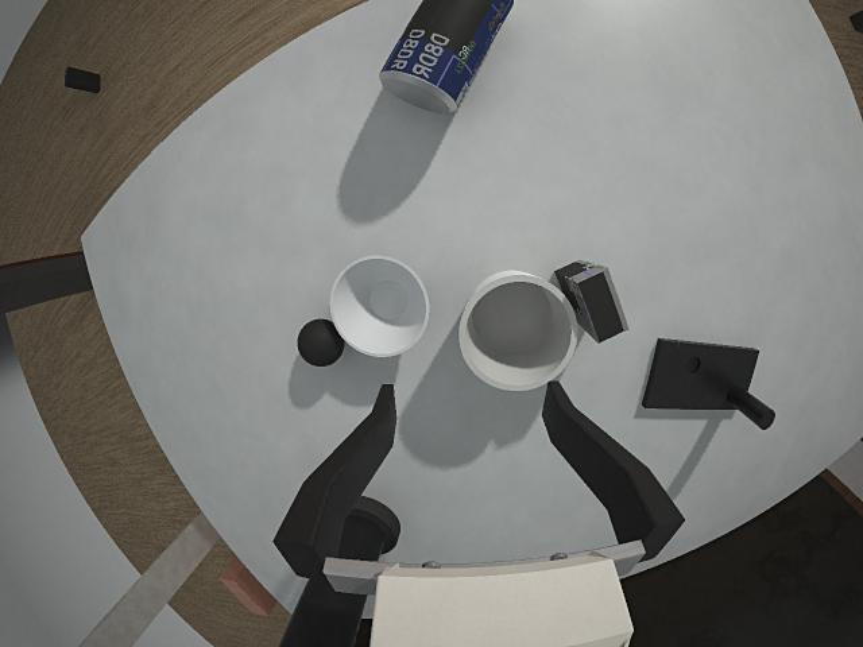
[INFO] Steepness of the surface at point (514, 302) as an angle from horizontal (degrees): 0
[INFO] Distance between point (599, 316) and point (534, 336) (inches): 3.3
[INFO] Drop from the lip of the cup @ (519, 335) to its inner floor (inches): 2.4
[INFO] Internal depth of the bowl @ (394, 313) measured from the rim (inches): 1.3
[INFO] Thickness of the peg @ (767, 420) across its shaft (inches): 0.8
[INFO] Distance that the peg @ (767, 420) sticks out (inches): 2.4
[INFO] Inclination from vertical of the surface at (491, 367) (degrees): 3
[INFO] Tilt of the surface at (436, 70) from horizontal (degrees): 27
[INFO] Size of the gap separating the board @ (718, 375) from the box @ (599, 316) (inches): 2.8
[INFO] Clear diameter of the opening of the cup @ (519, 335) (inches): 2.9
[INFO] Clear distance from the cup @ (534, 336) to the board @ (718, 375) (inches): 4.1
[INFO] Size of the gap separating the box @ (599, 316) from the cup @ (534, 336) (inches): 0.3
